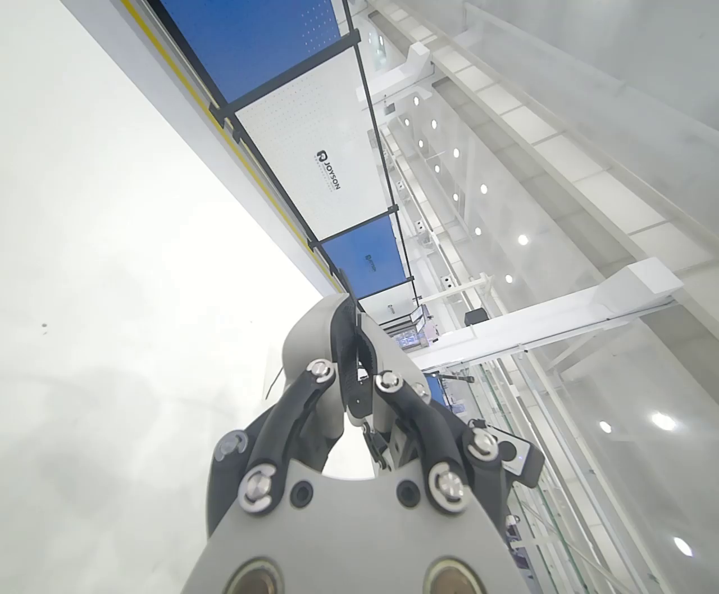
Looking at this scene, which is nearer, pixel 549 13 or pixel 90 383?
pixel 90 383

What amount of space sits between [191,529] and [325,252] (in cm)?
218.1

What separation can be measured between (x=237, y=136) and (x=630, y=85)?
14.655ft

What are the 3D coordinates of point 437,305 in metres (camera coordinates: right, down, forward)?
(1.635, 0.041, 4.798)

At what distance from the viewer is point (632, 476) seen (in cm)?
334.8

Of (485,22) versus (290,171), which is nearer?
(290,171)

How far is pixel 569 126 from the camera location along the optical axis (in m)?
3.506

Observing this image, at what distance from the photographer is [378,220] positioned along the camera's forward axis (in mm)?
2121

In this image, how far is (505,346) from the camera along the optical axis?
3.231 m

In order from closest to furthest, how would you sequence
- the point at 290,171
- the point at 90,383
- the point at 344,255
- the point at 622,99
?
the point at 90,383 → the point at 290,171 → the point at 344,255 → the point at 622,99

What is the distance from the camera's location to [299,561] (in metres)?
0.050

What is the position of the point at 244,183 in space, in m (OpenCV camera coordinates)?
(-0.649, -0.716, 1.488)

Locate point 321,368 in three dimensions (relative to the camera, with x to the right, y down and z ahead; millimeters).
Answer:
(-11, 24, 91)

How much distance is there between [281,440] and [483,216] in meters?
5.419

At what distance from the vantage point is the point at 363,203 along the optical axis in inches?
78.15

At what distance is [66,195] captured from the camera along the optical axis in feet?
0.571

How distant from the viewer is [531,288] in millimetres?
4144

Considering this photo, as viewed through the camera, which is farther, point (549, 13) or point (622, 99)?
point (549, 13)

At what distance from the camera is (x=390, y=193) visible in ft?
6.521

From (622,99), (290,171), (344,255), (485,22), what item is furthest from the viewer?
(485,22)

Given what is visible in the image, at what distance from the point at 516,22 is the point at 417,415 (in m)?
6.345

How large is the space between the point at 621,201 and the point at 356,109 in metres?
3.578

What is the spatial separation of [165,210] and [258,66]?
170.4 cm
